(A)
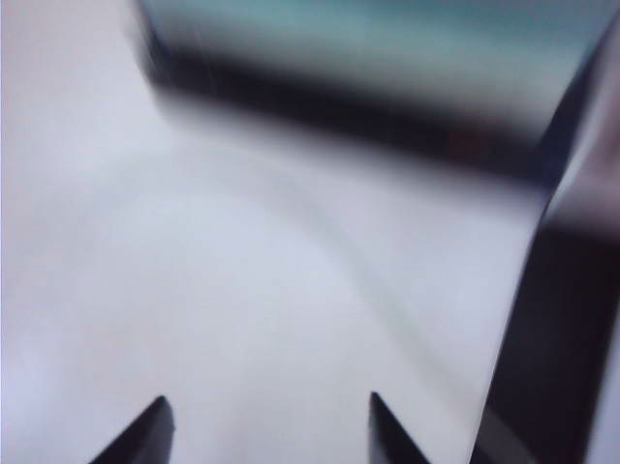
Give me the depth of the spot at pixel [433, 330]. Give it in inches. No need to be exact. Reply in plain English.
Depth: 12 in.

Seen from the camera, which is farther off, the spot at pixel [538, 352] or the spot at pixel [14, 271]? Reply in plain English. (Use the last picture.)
I think the spot at pixel [14, 271].

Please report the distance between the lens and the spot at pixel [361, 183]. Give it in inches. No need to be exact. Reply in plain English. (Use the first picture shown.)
Roughly 13 in from the viewpoint.

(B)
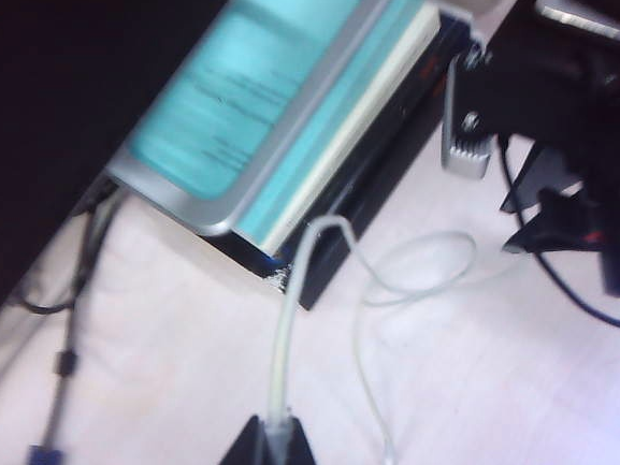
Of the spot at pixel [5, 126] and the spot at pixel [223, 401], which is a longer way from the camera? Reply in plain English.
The spot at pixel [223, 401] is the farther one.

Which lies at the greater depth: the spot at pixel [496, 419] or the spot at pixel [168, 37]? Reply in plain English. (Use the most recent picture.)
It would be the spot at pixel [496, 419].

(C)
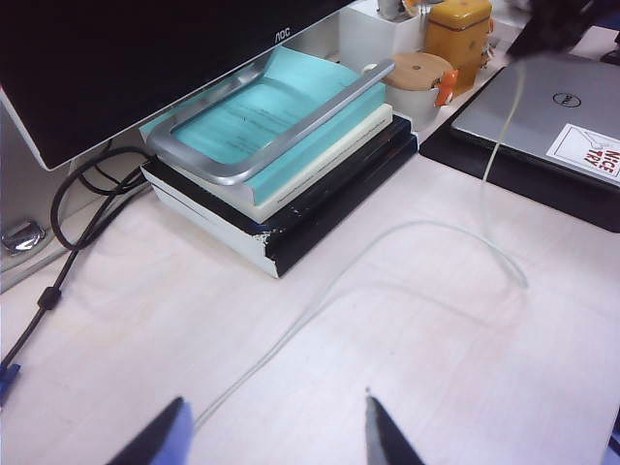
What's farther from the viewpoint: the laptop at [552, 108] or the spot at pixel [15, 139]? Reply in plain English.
The farther one is the laptop at [552, 108].

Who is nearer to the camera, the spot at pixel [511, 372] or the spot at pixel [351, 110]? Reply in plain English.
The nearer one is the spot at pixel [511, 372].

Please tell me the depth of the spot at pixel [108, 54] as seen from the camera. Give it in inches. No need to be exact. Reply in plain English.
The camera is 13 in from the spot at pixel [108, 54].

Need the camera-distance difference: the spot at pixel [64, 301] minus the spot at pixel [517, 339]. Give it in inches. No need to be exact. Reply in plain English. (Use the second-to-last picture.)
The spot at pixel [64, 301] sits 4 in further back.

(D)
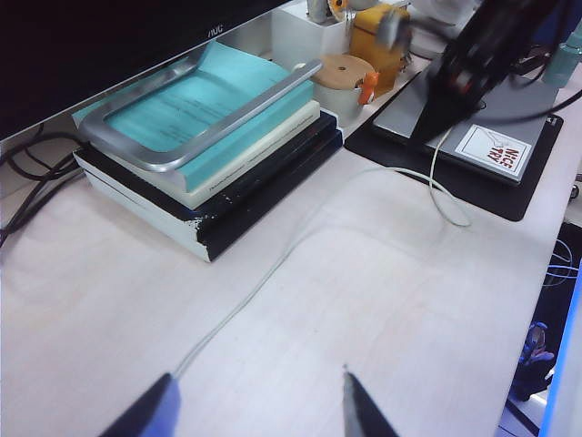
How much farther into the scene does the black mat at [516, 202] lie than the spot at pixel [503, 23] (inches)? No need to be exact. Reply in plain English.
The black mat at [516, 202] is 8 in farther back.

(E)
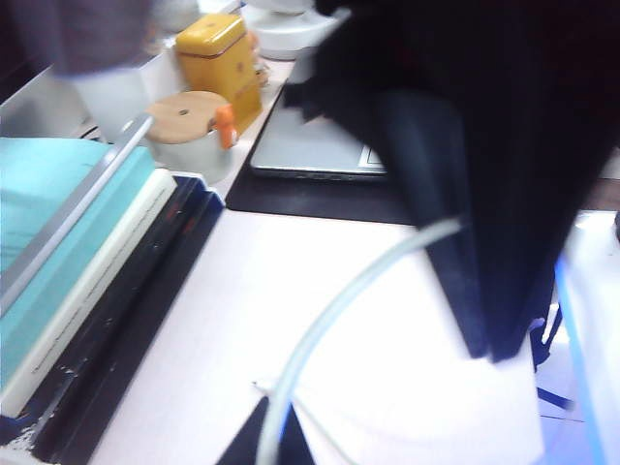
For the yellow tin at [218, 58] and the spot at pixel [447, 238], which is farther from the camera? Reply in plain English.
I think the yellow tin at [218, 58].

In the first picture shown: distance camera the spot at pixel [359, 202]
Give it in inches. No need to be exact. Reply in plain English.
It's 13 in away.

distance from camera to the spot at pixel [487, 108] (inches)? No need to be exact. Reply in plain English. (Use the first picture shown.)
I'd say 10 in.

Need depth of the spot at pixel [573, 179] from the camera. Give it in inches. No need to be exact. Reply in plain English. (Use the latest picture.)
The depth is 3 in.

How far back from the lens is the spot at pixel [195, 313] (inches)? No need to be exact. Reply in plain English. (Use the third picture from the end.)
That's 18 in.

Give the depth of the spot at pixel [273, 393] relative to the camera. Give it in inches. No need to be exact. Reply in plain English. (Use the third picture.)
Roughly 15 in.

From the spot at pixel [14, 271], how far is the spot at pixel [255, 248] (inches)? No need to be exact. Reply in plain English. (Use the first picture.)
Close to 8 in.

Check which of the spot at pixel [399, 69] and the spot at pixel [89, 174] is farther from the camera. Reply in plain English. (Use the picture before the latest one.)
The spot at pixel [399, 69], I'd say.

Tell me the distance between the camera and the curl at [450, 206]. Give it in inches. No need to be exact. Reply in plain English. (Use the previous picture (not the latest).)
About 22 in from the camera.

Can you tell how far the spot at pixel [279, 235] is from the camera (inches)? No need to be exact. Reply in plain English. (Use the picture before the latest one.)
Roughly 20 in from the viewpoint.

